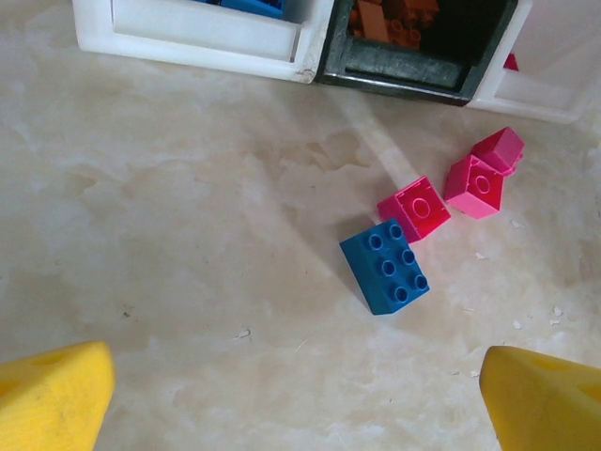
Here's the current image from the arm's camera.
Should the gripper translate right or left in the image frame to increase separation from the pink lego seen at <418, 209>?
left
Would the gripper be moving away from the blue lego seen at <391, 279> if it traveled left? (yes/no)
yes
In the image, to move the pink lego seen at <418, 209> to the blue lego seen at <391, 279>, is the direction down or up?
down
